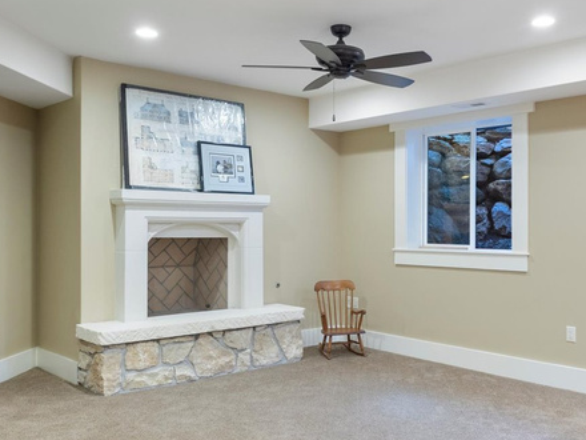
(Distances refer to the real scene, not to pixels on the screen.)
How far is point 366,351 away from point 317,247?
1.16m

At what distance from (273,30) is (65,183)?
2156mm

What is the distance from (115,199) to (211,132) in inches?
42.2

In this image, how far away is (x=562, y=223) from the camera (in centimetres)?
478

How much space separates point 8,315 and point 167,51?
2.49m

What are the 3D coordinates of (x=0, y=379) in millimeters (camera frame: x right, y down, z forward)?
(-2267, 1251, 5125)

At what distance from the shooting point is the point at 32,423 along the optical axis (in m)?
4.09

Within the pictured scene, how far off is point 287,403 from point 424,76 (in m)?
2.88

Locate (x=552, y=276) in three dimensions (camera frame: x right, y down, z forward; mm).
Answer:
(2053, 449, 4835)

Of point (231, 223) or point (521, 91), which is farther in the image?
point (231, 223)

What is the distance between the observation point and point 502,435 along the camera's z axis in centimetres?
366

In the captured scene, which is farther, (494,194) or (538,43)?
(494,194)

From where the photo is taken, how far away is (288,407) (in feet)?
14.2

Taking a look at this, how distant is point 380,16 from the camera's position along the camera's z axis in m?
3.94

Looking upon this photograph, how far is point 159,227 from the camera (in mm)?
5403

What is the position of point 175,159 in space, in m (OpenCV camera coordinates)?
(-0.97, -0.50, 5.42)

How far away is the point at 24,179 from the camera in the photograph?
5506 mm

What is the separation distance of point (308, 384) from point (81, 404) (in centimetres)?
164

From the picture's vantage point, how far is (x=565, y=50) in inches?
171

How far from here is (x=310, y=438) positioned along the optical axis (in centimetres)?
370
